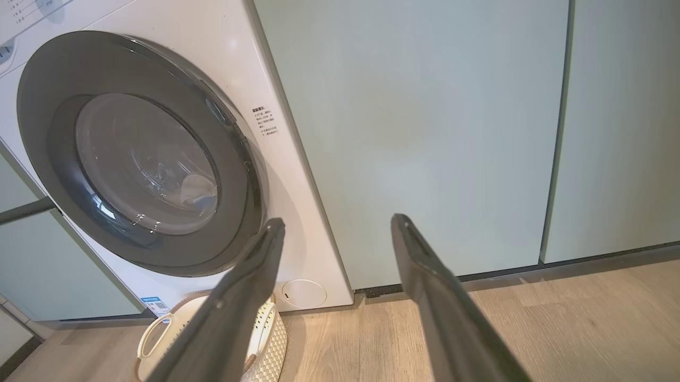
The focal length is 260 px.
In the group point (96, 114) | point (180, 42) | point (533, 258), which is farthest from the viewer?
point (533, 258)

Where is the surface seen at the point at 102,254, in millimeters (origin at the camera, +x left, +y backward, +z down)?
(586, -622, 159)

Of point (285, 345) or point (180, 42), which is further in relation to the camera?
point (285, 345)

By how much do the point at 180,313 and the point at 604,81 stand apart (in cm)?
94.2

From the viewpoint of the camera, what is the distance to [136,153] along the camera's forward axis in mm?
487

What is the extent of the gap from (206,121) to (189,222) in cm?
25.0

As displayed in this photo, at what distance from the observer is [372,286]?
595 mm

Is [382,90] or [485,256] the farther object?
[485,256]

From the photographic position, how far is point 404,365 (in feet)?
1.67

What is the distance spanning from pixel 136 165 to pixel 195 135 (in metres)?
0.19

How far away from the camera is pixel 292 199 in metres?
0.49

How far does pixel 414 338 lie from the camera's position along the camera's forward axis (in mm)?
555

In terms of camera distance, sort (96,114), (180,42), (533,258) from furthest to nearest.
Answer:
(533,258)
(96,114)
(180,42)

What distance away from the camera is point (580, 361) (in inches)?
17.12

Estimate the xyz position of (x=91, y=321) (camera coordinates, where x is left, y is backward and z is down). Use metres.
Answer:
(0.864, -0.859, 0.460)

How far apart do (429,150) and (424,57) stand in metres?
0.14

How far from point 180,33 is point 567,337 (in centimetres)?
85.1

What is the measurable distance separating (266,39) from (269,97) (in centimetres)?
7.9

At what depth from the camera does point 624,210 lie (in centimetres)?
46.2

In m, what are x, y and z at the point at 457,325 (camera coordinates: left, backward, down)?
(-0.030, -0.063, 0.033)

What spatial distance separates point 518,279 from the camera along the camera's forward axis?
2.000 feet

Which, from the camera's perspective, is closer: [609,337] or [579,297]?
[609,337]

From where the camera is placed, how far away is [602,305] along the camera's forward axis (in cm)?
50.4
